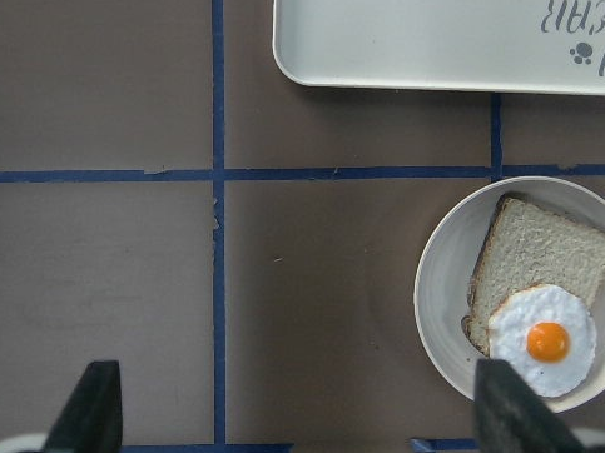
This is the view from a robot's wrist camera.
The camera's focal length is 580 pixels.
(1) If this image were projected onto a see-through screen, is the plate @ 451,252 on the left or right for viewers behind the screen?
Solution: left
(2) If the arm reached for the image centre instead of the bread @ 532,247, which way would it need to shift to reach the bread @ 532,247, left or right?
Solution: right
